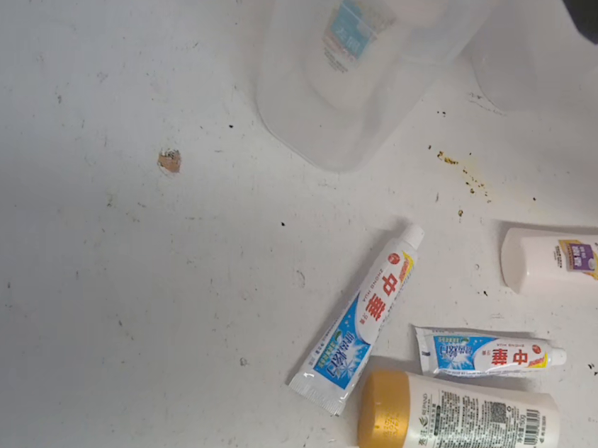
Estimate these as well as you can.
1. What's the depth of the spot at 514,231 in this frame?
Depth: 28.9 cm.
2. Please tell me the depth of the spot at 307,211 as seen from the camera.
About 27.1 cm.
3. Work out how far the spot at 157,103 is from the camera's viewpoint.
Roughly 26.8 cm.
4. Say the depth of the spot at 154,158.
The camera is 25.8 cm from the spot at 154,158.
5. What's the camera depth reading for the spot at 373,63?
Depth: 21.2 cm.
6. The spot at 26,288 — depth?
I'd estimate 22.6 cm.
